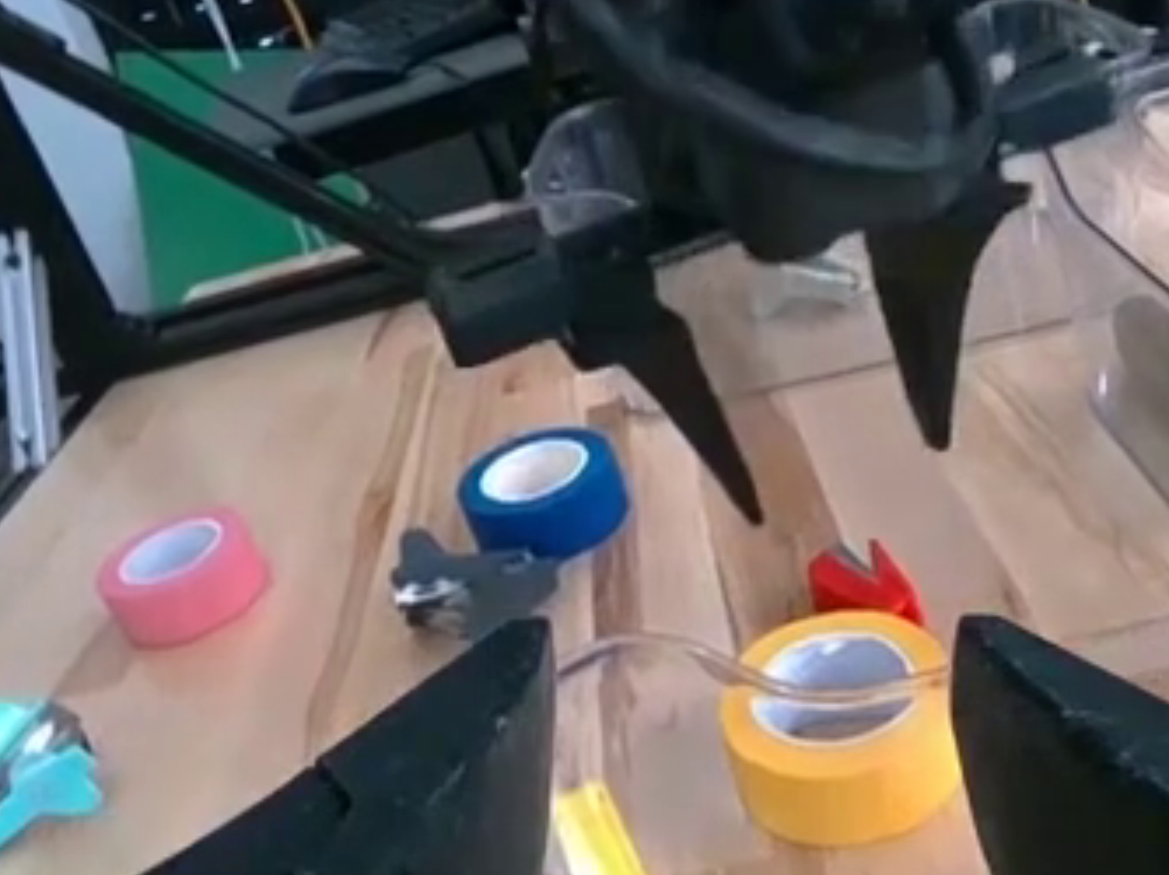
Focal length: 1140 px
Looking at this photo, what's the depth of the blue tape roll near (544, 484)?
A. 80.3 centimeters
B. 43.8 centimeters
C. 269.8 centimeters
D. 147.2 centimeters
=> B
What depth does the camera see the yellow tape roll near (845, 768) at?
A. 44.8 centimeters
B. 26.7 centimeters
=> B
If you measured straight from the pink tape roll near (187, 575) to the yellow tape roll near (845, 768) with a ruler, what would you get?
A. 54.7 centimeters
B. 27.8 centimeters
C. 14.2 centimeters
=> B
